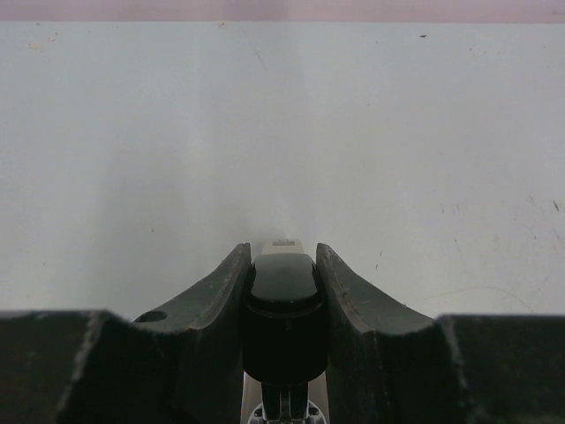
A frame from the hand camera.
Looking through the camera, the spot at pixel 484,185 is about 29.8 cm away.
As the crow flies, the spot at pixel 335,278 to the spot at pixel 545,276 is 24.8 cm.
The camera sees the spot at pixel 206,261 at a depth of 24.9 cm.
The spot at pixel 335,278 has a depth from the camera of 10.4 cm.
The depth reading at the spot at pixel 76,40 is 32.5 cm.
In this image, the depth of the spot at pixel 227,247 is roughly 25.5 cm.
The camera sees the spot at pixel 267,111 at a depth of 30.9 cm.
